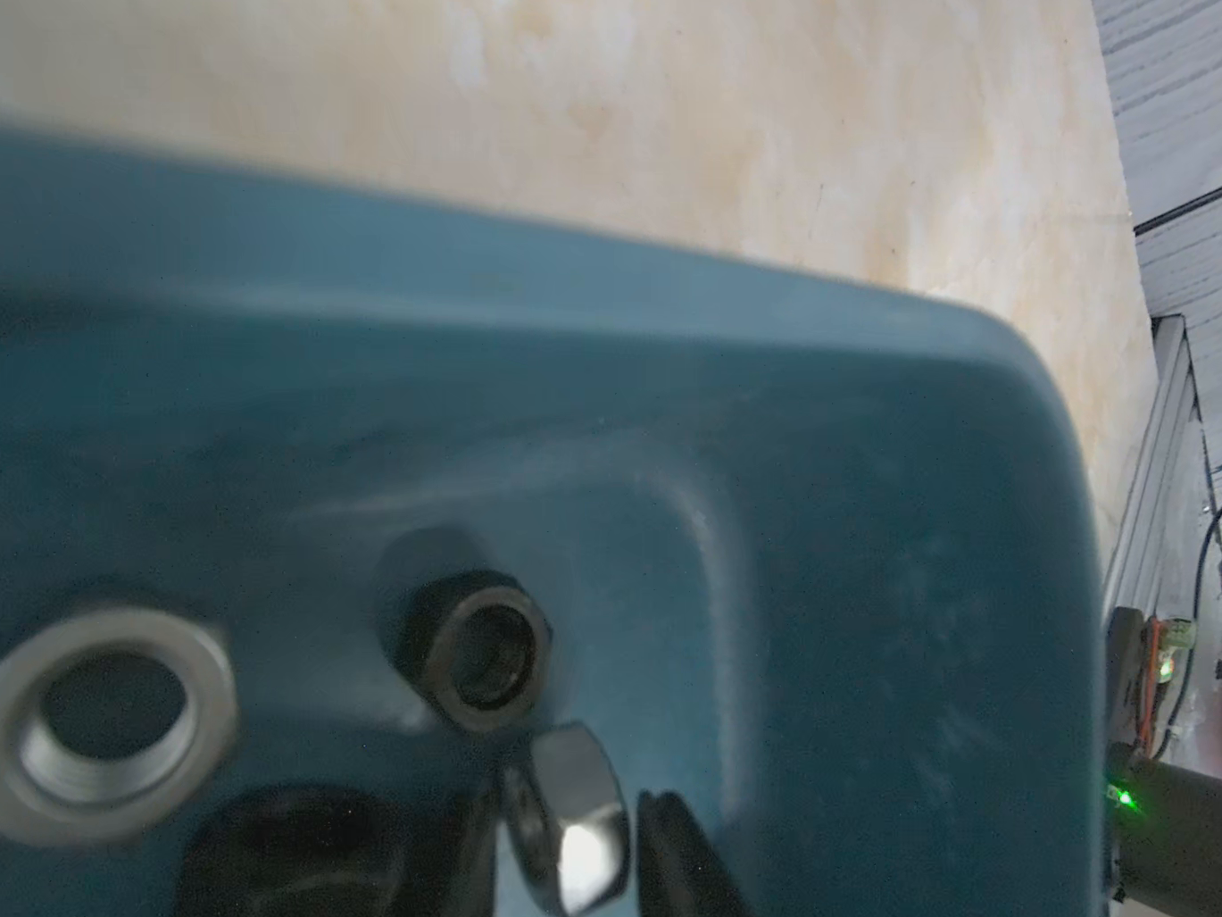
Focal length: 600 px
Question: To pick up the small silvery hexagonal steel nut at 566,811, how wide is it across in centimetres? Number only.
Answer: 1.8

